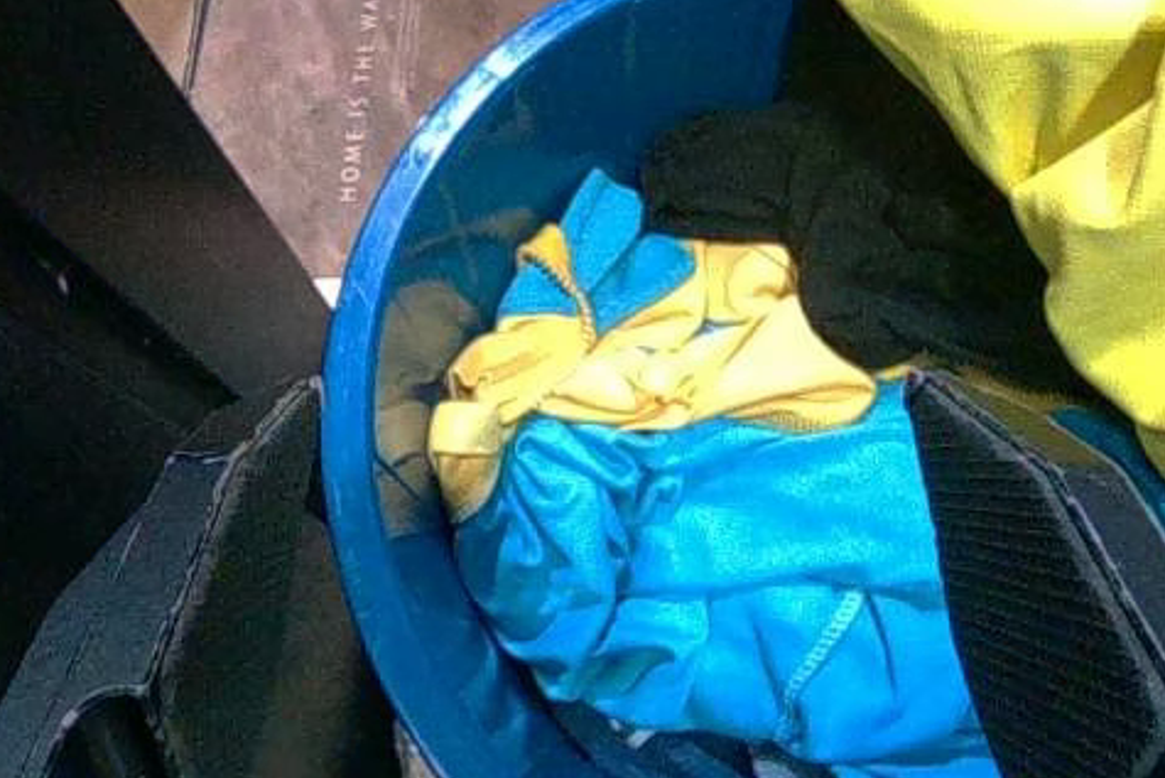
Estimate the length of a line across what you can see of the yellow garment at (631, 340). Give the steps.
Real size ≈ 12.7 cm
Endpoints: (448, 386), (798, 300)
Apparent size = √((798 − 448)² + (386 − 300)²) = 360 px
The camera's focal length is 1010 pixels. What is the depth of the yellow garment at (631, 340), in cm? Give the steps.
Depth = focal length × real size / apparent size = 1010 × 12.7 / 360 = 35.6 cm
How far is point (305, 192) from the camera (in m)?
0.904
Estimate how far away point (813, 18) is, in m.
0.338
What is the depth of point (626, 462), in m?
0.354
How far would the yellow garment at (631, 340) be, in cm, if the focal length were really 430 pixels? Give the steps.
Depth = focal length × real size / apparent size = 430 × 12.7 / 360 = 15.2 cm
